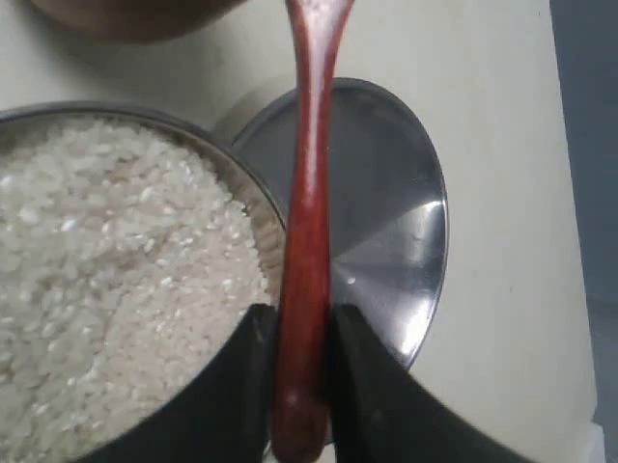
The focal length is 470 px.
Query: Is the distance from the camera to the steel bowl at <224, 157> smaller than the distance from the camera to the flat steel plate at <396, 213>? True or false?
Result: true
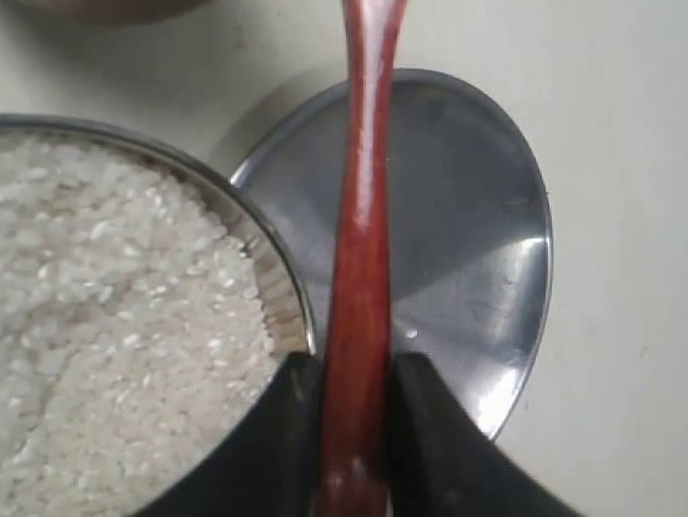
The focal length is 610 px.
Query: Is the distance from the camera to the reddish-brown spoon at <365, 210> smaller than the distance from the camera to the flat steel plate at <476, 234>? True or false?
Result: true
